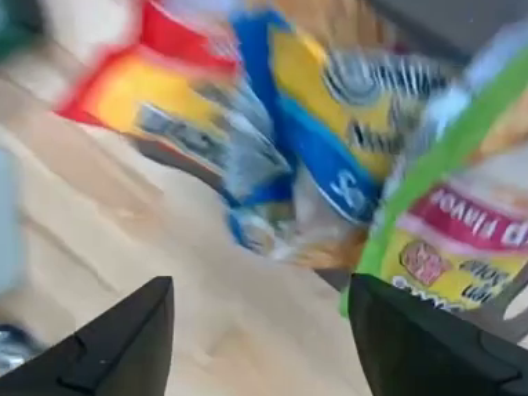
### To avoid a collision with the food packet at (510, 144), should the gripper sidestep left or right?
left

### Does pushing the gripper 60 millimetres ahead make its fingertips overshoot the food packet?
yes

